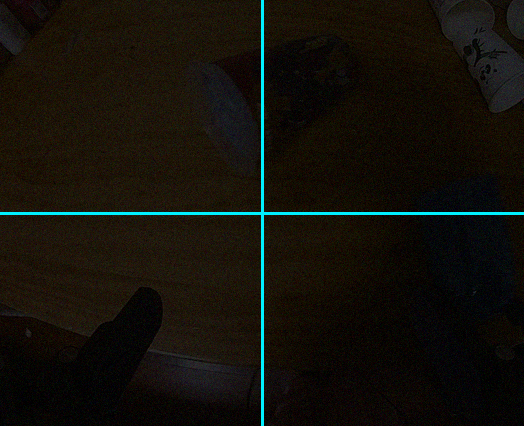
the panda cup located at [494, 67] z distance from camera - 7.6 inches
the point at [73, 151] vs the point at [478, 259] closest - the point at [478, 259]
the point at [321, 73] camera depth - 7.2 inches
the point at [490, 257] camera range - 6.4 inches
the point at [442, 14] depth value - 8.6 inches
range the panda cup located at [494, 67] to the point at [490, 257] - 7.1 inches
